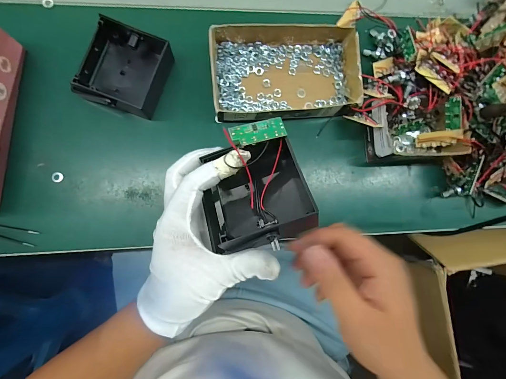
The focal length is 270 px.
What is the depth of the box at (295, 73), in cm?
33.1
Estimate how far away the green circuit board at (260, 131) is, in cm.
22.3
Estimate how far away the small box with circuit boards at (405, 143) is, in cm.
33.2
